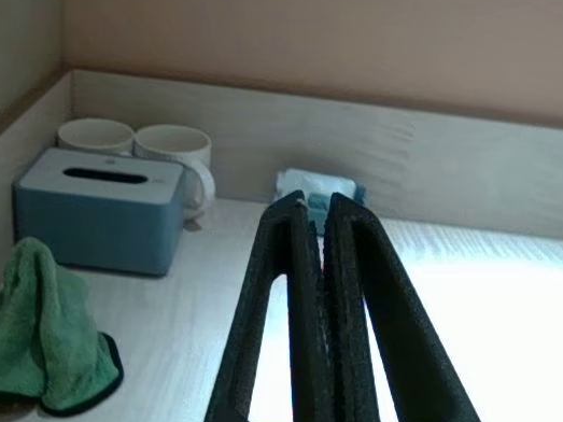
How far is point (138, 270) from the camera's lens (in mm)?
728

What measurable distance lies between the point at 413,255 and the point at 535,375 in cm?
22.2

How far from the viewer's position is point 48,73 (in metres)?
0.809

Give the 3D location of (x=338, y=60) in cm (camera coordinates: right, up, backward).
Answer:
(6.8, 18.2, -86.5)

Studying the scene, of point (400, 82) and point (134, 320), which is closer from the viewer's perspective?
point (134, 320)

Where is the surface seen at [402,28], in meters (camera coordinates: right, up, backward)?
(0.142, 0.215, -0.847)

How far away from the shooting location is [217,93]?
86.2 cm

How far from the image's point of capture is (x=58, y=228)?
70.7 centimetres

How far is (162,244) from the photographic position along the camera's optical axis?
0.717 metres

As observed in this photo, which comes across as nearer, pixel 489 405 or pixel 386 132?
pixel 489 405

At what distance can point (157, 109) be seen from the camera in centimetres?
87.2

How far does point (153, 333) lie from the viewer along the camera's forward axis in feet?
2.147

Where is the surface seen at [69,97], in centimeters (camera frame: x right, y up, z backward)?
(-26.0, 13.9, -85.6)

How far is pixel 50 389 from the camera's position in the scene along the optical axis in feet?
1.780

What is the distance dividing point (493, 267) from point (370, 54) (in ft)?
0.974

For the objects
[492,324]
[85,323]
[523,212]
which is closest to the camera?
[85,323]

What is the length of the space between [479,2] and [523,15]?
0.183 feet

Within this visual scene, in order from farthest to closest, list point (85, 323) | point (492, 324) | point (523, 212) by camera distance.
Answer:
point (523, 212), point (492, 324), point (85, 323)

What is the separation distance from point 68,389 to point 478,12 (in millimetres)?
619

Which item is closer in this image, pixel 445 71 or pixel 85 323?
pixel 85 323

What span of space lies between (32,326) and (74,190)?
183mm

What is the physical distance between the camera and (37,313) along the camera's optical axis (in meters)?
0.558

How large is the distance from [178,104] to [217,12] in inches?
4.74
